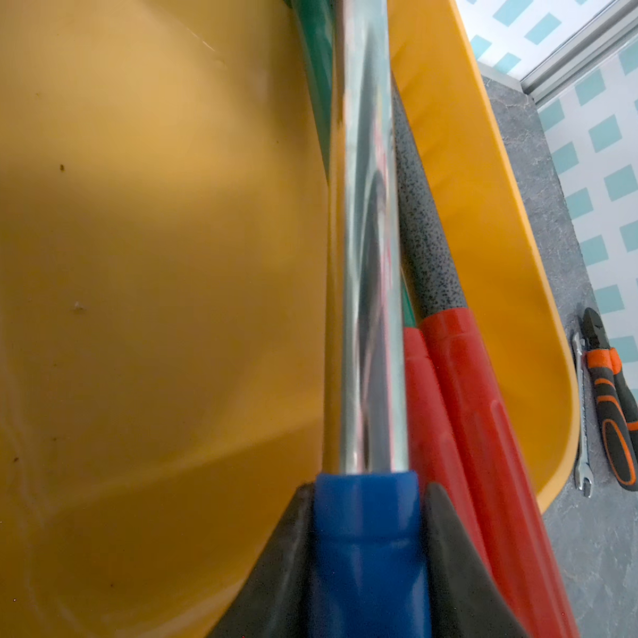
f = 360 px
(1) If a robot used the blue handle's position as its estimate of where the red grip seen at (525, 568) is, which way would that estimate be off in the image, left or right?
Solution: left
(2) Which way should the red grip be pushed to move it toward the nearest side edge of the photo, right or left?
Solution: right
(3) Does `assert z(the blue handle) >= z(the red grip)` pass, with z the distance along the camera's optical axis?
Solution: no
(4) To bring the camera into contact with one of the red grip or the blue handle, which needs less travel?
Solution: the blue handle
